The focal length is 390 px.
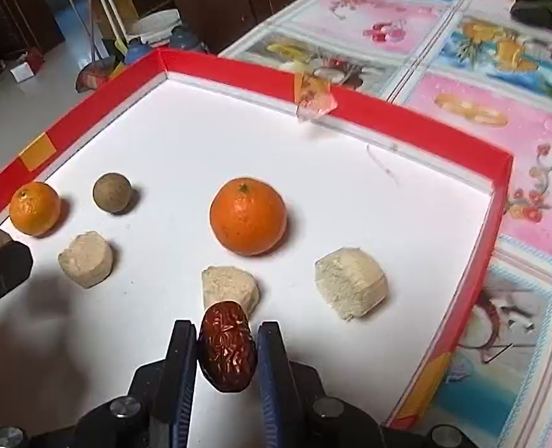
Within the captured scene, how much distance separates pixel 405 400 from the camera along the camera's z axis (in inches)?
4.87

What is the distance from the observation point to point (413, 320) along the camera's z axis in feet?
0.482

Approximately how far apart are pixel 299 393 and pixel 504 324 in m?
0.108

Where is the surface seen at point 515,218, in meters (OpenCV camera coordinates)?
(0.123, -0.003, 0.174)

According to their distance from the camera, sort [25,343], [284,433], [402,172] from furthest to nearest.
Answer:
[402,172]
[25,343]
[284,433]

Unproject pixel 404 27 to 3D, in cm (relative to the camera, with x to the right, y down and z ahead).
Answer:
(12.4, -18.0, 31.6)

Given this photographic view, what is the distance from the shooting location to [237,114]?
24.3 cm

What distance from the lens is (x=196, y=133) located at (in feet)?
0.777

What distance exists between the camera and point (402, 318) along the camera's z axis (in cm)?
14.8

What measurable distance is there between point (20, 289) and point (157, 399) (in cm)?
14.9

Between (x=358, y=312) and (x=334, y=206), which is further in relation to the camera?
(x=334, y=206)

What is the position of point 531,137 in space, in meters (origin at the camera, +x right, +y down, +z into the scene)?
(0.164, -0.054, 0.206)

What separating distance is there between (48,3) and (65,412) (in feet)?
12.816

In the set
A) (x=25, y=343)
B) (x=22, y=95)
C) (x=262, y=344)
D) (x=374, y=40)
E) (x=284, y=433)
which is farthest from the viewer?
(x=22, y=95)

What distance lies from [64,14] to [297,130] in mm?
3893

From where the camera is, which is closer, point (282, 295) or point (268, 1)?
point (282, 295)

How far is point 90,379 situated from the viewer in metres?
0.143

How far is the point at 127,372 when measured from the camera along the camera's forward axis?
0.144m

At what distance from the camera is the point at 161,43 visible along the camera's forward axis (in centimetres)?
149.7

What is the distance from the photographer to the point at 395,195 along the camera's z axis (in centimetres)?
18.8

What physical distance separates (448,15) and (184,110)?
0.281 meters

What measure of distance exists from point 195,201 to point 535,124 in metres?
0.223

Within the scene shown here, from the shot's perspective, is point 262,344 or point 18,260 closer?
point 262,344
